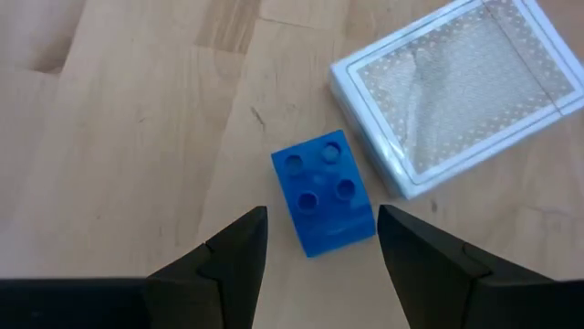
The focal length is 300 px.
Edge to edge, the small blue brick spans 3 cm.
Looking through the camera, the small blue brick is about 12 cm away.
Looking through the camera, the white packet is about 12 cm away.
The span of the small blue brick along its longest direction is 5 cm.
